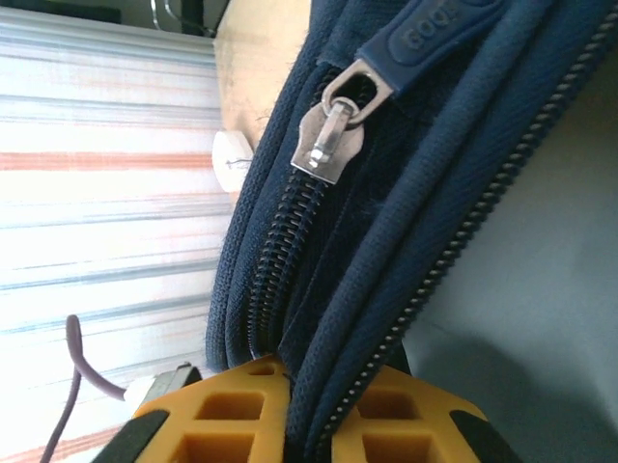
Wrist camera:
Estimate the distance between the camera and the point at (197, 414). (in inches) 2.6in
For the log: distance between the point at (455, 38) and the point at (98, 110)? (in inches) 32.4in
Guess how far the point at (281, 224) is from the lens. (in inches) 3.0in
